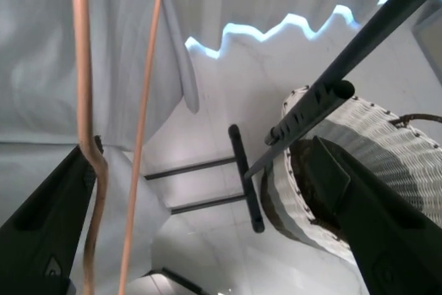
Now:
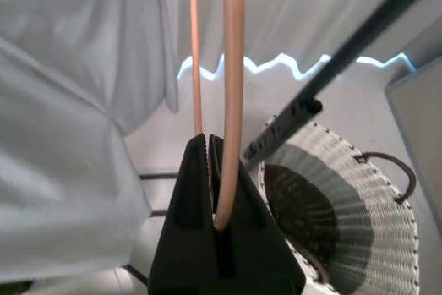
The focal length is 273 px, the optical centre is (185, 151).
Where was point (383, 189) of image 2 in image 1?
[429, 153]
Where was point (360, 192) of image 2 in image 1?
[401, 157]
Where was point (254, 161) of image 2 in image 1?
[278, 148]
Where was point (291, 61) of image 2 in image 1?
[300, 20]
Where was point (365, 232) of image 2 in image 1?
[411, 199]
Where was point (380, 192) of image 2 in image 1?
[426, 156]
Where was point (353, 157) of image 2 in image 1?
[390, 122]
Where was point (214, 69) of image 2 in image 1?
[218, 47]
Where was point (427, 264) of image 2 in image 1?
out of view
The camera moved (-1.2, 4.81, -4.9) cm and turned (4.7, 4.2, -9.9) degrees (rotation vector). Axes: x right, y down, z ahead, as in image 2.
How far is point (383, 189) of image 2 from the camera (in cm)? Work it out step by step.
In image 1: (429, 153)
Lens distortion: too large to triangulate
Depth by eye ≈ 68.9 cm
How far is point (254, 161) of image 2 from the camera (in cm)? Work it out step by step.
In image 1: (278, 148)
Lens distortion: small
With the camera's turn undone = (278, 148) rotated by (-4.7, -4.2, 9.9) degrees = (254, 184)
Shift in y = 184 - 161 = 23 px
Pixels from centre = 184 - 151 = 33 px
Depth = (focal length * move down - pixels from centre * move ahead) / shift = (273 * 4.81 - 33 * (-4.9)) / 23 = (1313.13 - (-161.7)) / 23 = 1474.83 / 23 = 64.1 cm
